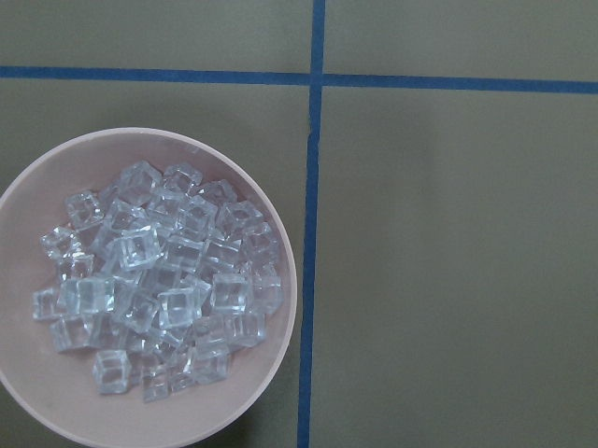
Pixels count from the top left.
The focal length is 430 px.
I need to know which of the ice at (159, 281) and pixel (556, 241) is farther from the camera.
pixel (556, 241)
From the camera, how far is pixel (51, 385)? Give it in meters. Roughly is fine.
It's about 0.29 m away.
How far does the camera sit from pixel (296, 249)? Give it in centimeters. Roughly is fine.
About 36 cm from the camera.
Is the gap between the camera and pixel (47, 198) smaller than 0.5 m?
yes
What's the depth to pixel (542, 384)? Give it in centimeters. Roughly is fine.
About 36 cm from the camera.
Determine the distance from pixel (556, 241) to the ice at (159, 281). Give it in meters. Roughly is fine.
Somewhere around 0.32 m.
